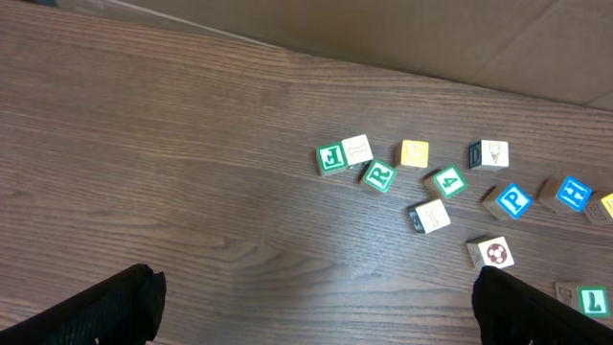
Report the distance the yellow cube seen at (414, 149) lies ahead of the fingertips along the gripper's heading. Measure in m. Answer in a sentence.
The forward distance from the fingertips along the approach axis to the yellow cube seen at (414, 149) is 0.262m.
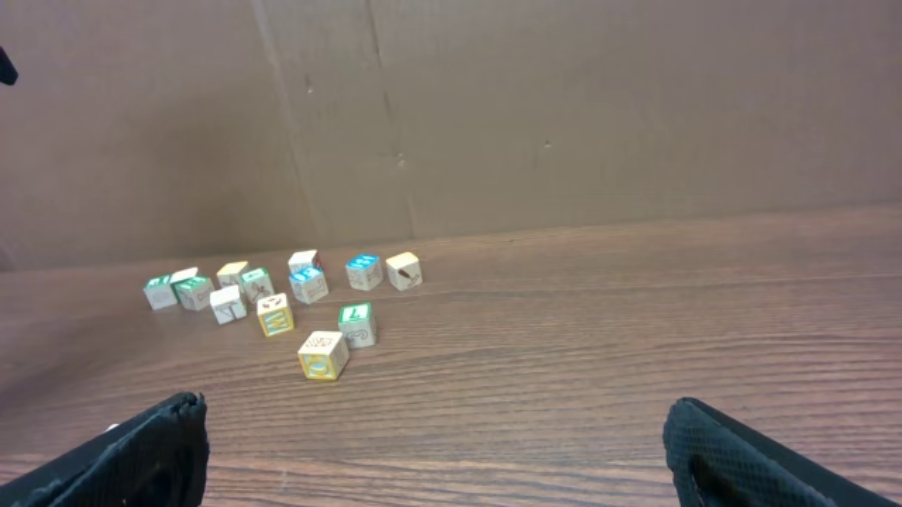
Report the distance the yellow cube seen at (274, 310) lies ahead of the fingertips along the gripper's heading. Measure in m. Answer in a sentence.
The forward distance from the fingertips along the approach axis to the yellow cube seen at (274, 310) is 0.330m.
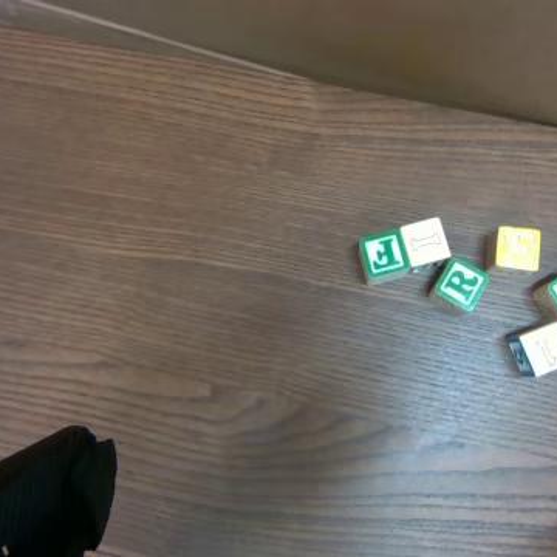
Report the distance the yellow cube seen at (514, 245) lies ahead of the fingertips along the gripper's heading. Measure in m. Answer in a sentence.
The forward distance from the fingertips along the approach axis to the yellow cube seen at (514, 245) is 0.260m.
